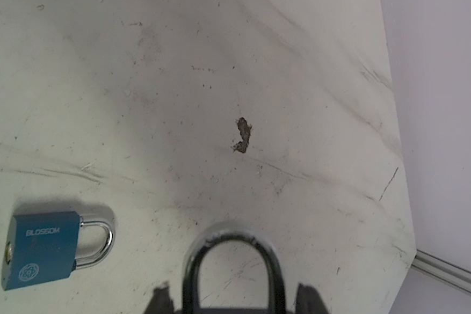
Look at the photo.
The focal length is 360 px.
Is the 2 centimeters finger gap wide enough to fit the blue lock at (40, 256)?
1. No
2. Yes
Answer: 1
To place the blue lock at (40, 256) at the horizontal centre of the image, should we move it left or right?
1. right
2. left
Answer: 1
